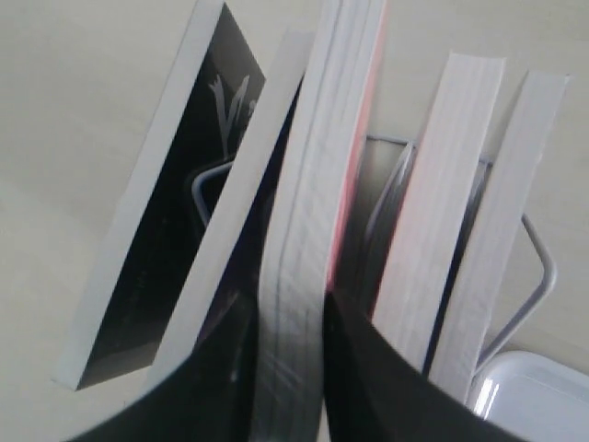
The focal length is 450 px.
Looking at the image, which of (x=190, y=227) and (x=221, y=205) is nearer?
(x=221, y=205)

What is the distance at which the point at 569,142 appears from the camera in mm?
329

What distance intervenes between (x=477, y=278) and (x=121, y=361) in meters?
0.127

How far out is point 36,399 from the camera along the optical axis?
1.242 ft

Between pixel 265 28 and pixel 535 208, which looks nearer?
pixel 535 208

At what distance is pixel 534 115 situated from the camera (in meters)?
0.133

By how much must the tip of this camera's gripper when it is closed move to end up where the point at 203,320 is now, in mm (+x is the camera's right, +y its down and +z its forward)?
(-27, 5, 21)

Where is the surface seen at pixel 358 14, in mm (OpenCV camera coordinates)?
(16, -46, 112)

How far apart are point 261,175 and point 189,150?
0.038 m

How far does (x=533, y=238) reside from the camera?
1.050 feet

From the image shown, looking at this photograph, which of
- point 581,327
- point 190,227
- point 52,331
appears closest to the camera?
point 190,227

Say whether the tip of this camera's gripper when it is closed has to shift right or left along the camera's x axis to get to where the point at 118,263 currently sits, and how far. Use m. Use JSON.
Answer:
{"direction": "left", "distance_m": 0.057}

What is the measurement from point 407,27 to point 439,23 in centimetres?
2.5

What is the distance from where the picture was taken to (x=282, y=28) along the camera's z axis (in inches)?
15.67

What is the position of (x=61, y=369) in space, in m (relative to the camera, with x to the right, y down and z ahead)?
(-0.075, 0.054, 0.148)

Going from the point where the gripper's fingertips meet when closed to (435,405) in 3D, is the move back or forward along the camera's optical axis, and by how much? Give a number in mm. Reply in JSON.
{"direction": "back", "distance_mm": 57}

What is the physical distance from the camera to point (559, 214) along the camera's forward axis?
32.1cm

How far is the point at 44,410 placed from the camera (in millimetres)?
375

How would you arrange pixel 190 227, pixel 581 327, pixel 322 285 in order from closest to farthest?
pixel 322 285 < pixel 190 227 < pixel 581 327

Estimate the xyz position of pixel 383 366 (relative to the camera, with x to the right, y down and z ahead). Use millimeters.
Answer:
(14, 26, 73)

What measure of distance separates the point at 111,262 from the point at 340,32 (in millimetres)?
103

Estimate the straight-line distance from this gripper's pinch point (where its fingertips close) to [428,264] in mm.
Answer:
42

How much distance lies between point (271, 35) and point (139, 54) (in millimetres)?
126

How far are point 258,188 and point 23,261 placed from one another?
0.350m

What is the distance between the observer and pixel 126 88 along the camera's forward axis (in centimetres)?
42.0

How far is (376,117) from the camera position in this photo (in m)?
0.363

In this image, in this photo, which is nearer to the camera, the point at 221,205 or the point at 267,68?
the point at 221,205
